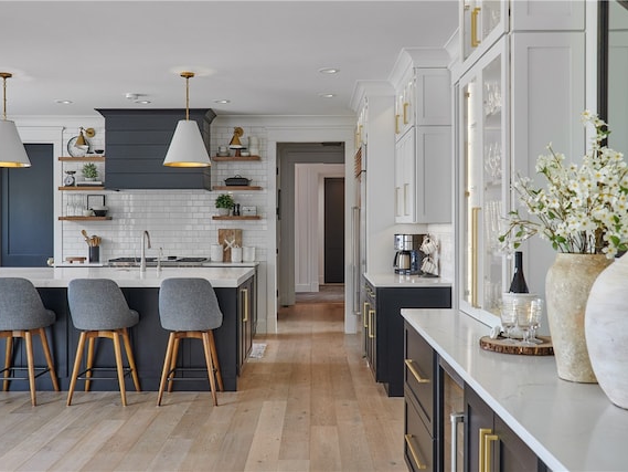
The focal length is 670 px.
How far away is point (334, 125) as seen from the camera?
27.2 ft

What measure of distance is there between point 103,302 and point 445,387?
3040 mm

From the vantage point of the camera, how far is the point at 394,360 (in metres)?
5.07

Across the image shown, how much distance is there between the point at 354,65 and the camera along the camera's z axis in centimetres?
566

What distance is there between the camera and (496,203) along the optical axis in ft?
8.88

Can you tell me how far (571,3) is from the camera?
2442mm

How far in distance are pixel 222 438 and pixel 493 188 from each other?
2.32 metres

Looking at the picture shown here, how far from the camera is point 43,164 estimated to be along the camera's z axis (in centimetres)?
853

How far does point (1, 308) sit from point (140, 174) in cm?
323

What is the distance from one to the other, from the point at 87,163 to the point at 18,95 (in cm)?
142

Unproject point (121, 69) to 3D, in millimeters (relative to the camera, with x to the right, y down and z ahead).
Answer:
(-1649, -1431, 5774)

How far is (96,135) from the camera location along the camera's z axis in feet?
27.3

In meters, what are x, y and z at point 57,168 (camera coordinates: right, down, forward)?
(-3.15, -0.83, 8.29)

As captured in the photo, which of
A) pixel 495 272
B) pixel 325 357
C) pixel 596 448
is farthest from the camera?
pixel 325 357

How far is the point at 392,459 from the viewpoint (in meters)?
3.66

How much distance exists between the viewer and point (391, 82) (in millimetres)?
6240

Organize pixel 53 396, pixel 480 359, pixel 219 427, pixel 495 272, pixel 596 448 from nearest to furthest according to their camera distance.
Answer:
pixel 596 448, pixel 480 359, pixel 495 272, pixel 219 427, pixel 53 396

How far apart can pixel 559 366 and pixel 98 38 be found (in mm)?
4085

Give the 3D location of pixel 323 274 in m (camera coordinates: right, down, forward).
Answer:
(0.21, 0.83, 14.38)

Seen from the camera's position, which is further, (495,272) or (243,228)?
(243,228)

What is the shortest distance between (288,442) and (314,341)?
140 inches

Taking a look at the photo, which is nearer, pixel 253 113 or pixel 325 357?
pixel 325 357

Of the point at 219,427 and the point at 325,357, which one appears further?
the point at 325,357
